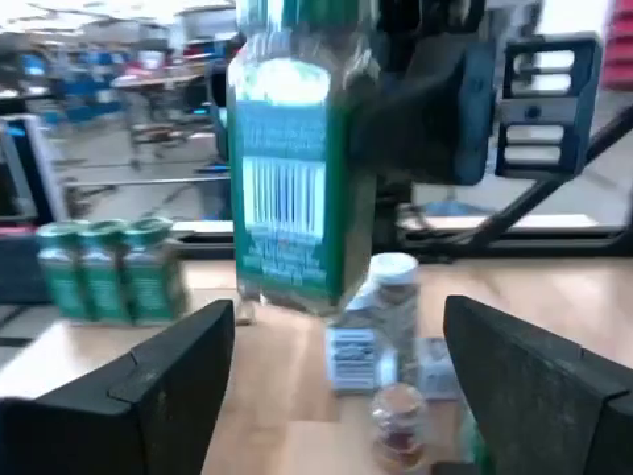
If the camera rolled a full turn around its lens axis, which side of the image would the green-lidded jar at (150, 259) be on, left or right?
Options: left | right
Answer: left
To get the green-lidded jar at (150, 259) farther from the gripper, should someone slide it right or left in the camera image?
Options: left | right
Answer: left
